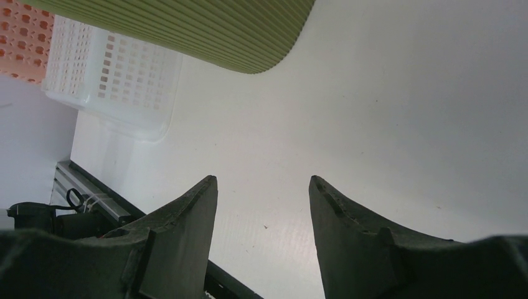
[request] Figure out whether the white basket at pixel column 118, row 81 lies left or right of the hand. Reply in plain English.
[reply] From what I can see, left.
[request] would 13 inches of forward travel leave the gripper short of the white basket at pixel column 118, row 81
[reply] no
